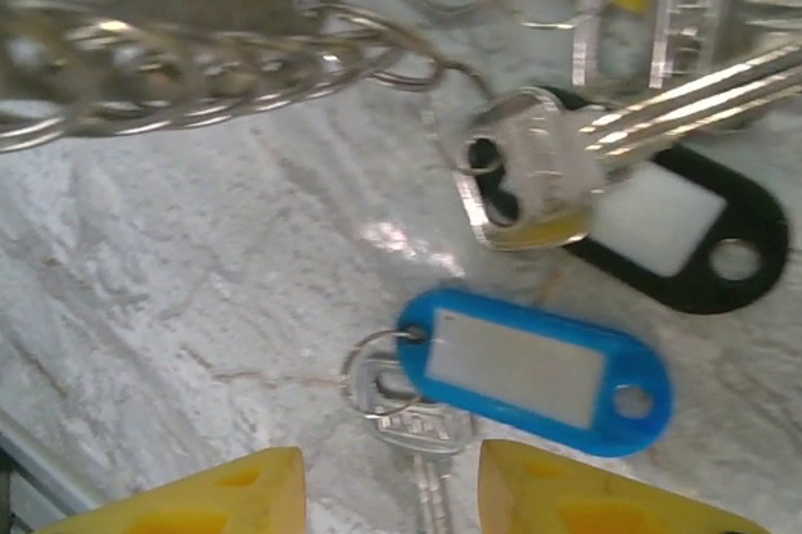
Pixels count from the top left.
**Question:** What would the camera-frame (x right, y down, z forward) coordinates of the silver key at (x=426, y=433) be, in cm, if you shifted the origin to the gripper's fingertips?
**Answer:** (0.7, 0.3, 2.8)

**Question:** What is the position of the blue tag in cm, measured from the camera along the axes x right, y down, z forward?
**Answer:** (3.3, 2.3, 10.0)

